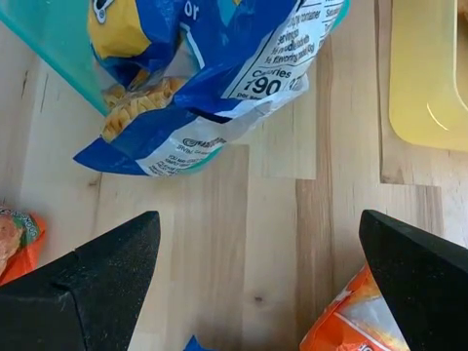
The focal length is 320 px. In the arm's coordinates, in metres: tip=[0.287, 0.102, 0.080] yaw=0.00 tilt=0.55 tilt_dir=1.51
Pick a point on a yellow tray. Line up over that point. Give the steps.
Yellow tray: at (459, 110)
Spot straight below the gripper: (249, 232)
Error right in the image ≈ 0.097 m
Error up in the image ≈ 0.056 m
Image right, in the arm's axes = (cos(yaw), sin(yaw)) = (cos(0.00), sin(0.00)) = (1.000, 0.000)
Image up, in the arm's axes = (-sin(yaw), cos(yaw)) = (0.000, 1.000)
Move = error right × image right + error up × image up = 0.097 × (1.000, 0.000) + 0.056 × (0.000, 1.000) = (0.097, 0.056) m
Target = tip + move = (0.287, 0.102) + (0.097, 0.056) = (0.384, 0.158) m
Distance to move = √(0.097² + 0.056²) = 0.112 m
Lined up to begin with (within 0.02 m)? 0.112 ≥ 0.02, so no
